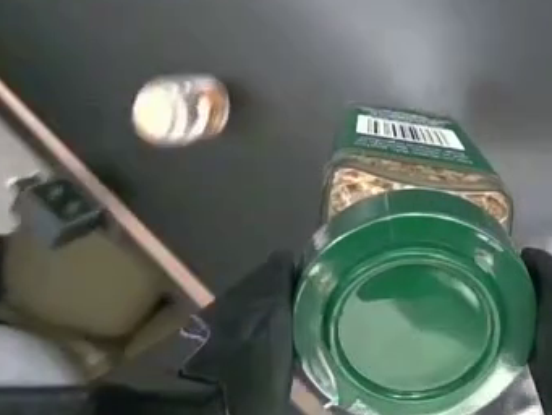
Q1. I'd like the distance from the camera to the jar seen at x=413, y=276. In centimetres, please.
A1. Approximately 9.0 cm.

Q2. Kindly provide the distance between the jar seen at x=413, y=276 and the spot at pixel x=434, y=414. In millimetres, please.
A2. Approximately 28 mm.

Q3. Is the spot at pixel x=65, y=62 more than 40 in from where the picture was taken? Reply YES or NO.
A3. NO.

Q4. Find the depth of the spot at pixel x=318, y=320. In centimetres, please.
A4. Approximately 9.5 cm.

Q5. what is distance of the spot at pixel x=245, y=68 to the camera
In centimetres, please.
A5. Approximately 38.6 cm.

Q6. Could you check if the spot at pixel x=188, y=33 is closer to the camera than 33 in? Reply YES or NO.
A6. YES.

